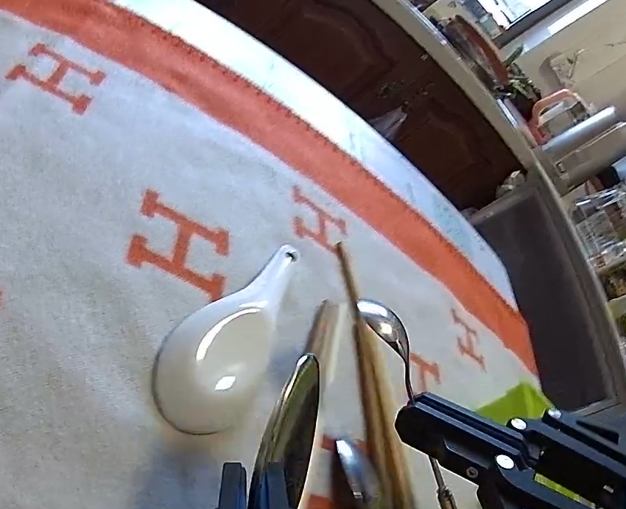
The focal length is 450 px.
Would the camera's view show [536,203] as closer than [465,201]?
Yes

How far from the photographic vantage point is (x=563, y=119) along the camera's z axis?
1.192 m

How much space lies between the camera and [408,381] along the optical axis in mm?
260

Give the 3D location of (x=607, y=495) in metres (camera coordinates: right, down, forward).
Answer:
(0.132, 0.090, 0.143)

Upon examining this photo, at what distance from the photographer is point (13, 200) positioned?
0.142 meters

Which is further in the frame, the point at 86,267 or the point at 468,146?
the point at 468,146

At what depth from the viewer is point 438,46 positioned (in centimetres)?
83.8

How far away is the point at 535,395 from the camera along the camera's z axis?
31.2cm

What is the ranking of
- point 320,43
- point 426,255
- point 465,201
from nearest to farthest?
point 426,255 → point 320,43 → point 465,201

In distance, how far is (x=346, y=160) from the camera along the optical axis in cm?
36.7

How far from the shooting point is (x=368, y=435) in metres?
0.213

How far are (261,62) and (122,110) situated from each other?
0.198m

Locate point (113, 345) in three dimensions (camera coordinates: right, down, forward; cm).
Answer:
(-6.8, 3.0, 14.2)

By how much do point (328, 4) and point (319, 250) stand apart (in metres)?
0.712

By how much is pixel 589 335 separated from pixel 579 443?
2.355 ft

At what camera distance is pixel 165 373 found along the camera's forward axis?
0.145m

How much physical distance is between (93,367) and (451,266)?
0.354 meters

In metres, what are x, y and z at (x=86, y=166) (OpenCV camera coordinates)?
(-0.094, -0.042, 0.176)

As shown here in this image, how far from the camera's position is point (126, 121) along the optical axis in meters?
0.209

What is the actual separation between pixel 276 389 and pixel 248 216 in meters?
0.093

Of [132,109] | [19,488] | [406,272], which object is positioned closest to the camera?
[19,488]

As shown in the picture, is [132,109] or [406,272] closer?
[132,109]

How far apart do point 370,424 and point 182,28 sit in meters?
0.313
